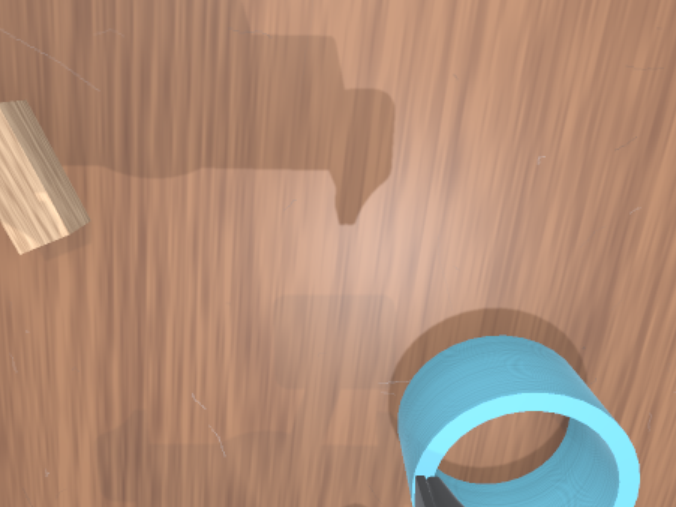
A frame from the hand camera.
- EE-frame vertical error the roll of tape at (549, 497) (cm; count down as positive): +8.1
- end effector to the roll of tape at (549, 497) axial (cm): 11.2
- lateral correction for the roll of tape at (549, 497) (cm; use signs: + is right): +14.0
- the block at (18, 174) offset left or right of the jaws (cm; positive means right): -8.8
